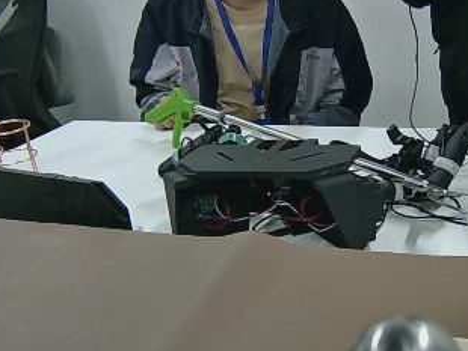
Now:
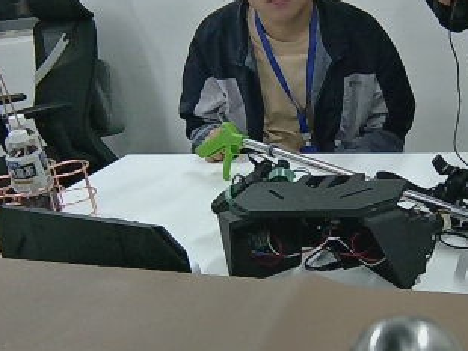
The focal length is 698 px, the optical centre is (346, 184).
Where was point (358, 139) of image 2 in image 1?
[313, 114]
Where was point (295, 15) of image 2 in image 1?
out of view
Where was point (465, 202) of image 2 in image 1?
[418, 173]
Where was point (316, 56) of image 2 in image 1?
[273, 27]
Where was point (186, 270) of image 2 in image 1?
[127, 228]
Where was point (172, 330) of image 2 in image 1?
[108, 285]
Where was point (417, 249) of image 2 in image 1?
[368, 216]
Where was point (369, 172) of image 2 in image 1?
[322, 139]
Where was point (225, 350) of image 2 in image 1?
[163, 304]
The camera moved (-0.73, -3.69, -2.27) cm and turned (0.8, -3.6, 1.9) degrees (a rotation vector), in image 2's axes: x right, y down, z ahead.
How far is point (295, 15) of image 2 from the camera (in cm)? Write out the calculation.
Same point in image 1: out of view, so can't triangulate
Estimated depth ~ 149.5 cm
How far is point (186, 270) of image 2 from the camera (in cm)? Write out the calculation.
Same point in image 1: (127, 228)
Lens distortion: small
Without the rotation = (127, 228) rotated by (-0.8, 3.6, -1.9) degrees = (176, 243)
Shift in y = 243 - 270 = -27 px
Pixels from centre = 243 - 184 = 59 px
Depth = (focal length * move down - pixels from centre * move ahead) / shift = (698 * (-3.69) - 59 * (-2.27)) / (-27) = (-2575.62 - (-133.93)) / (-27) = -2441.69 / (-27) = 90.4 cm
